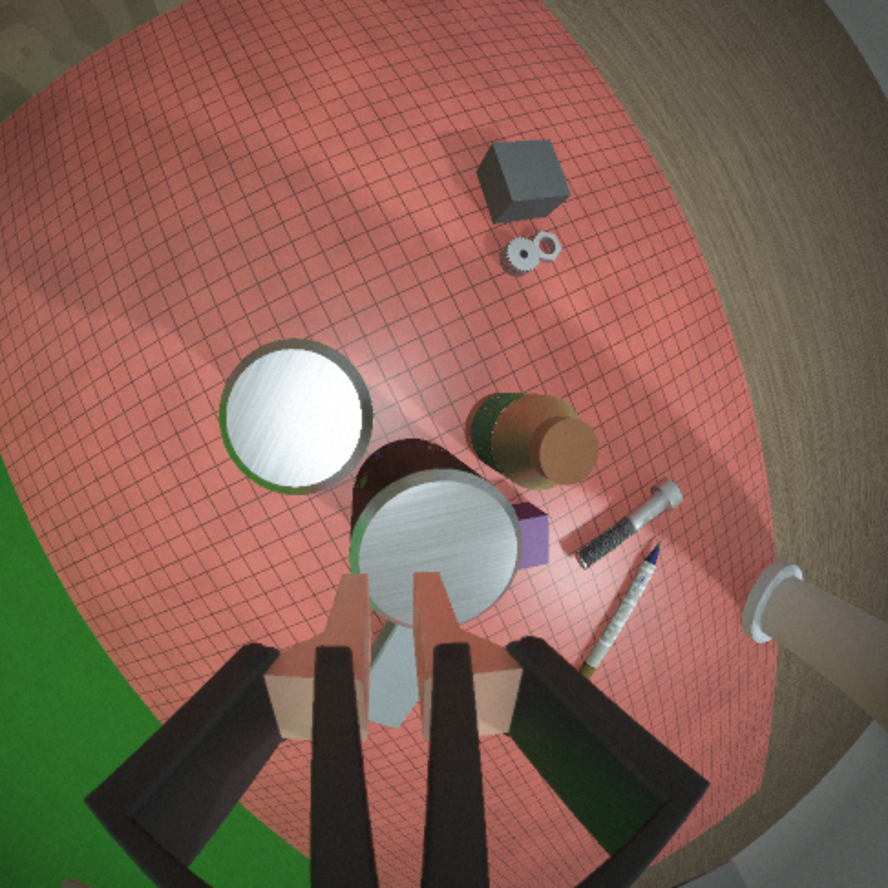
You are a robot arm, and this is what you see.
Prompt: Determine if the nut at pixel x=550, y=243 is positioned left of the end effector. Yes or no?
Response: no

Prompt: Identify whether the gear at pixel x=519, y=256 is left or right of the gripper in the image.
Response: right

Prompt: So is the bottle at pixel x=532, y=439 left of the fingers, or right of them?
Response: right

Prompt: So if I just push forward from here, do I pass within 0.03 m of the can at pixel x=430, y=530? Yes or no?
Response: yes

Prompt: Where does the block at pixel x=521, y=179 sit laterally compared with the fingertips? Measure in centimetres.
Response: right 8.1 cm

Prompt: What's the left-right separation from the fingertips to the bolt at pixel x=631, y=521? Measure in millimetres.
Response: right 174 mm

